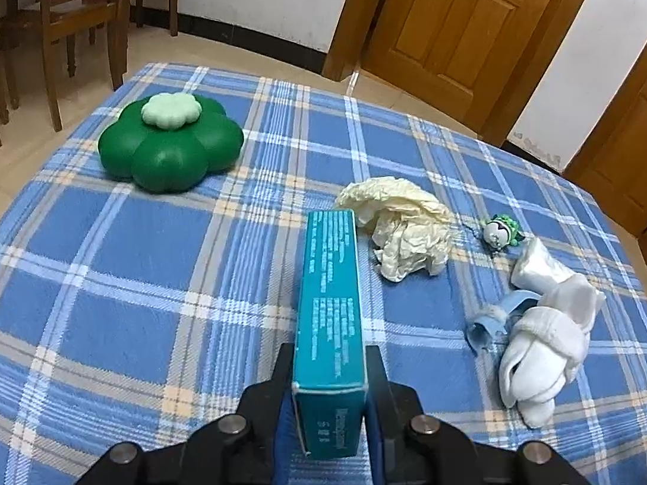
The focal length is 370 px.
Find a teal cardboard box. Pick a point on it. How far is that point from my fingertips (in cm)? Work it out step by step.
Where the fingertips would meet: at (335, 356), depth ≈ 13.1 cm
Teal cardboard box: at (328, 387), depth ≈ 9.3 cm
Ahead = object depth - fingertip depth = 9.3 - 13.1 = -3.8 cm
Right of the fingertips ≈ -0.2 cm
Down from the fingertips ≈ -0.2 cm
Distance = √(ahead² + right² + down²) = √((-3.8)² + (-0.2)² + (-0.2)²) = 3.8 cm
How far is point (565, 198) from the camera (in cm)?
36.6
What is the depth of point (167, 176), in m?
0.189
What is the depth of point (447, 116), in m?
1.866
